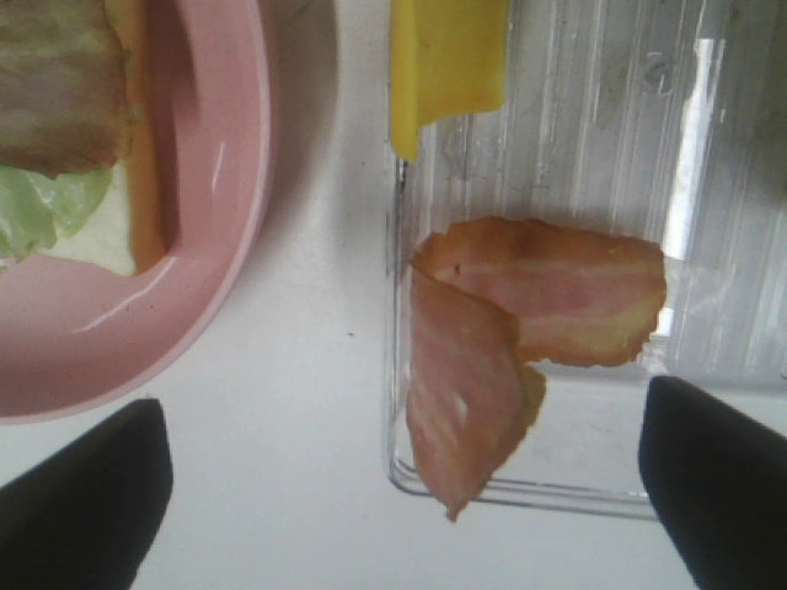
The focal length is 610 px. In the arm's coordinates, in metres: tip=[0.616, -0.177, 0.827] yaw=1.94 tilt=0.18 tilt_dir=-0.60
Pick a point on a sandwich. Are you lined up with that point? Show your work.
Sandwich: at (80, 191)
Where the gripper would land: (406, 366)
Offset right in the image ≈ -0.091 m
Offset up in the image ≈ 0.026 m
Image right, in the arm's axes = (cos(yaw), sin(yaw)) = (cos(1.94), sin(1.94)) = (-0.361, 0.933)
Image up, in the arm's axes = (-sin(yaw), cos(yaw)) = (-0.933, -0.361)
Move = offset right · image right + offset up · image up = -0.091 · (-0.361, 0.933) + 0.026 · (-0.933, -0.361) = (0.009, -0.094) m
New position = tip + move = (0.616, -0.177) + (0.009, -0.094) = (0.625, -0.271) m
Length of the move = √(0.009² + (-0.094)²) = 0.094 m
Lined up (within 0.02 m)? 0.094 ≥ 0.02, so no
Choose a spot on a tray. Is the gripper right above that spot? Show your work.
Tray: at (641, 125)
Where the gripper would land: (406, 366)
Offset right in the image ≈ 0.056 m
Offset up in the image ≈ 0.043 m
Image right, in the arm's axes = (cos(yaw), sin(yaw)) = (cos(1.94), sin(1.94)) = (-0.361, 0.933)
Image up, in the arm's axes = (-sin(yaw), cos(yaw)) = (-0.933, -0.361)
Move = offset right · image right + offset up · image up = 0.056 · (-0.361, 0.933) + 0.043 · (-0.933, -0.361) = (-0.060, 0.037) m
New position = tip + move = (0.616, -0.177) + (-0.060, 0.037) = (0.556, -0.140) m
Length of the move = √((-0.060)² + 0.037²) = 0.070 m
Lined up (within 0.02 m)? 0.070 ≥ 0.02, so no
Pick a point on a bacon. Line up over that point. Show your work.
Bacon: at (474, 400)
Where the gripper would land: (406, 366)
Offset right in the image ≈ 0.014 m
Offset up in the image ≈ 0.004 m
Image right, in the arm's axes = (cos(yaw), sin(yaw)) = (cos(1.94), sin(1.94)) = (-0.361, 0.933)
Image up, in the arm's axes = (-sin(yaw), cos(yaw)) = (-0.933, -0.361)
Move = offset right · image right + offset up · image up = 0.014 · (-0.361, 0.933) + 0.004 · (-0.933, -0.361) = (-0.009, 0.012) m
New position = tip + move = (0.616, -0.177) + (-0.009, 0.012) = (0.607, -0.165) m
Length of the move = √((-0.009)² + 0.012²) = 0.015 m
Already lined up (within 0.02 m)? 0.015 < 0.02, so yes
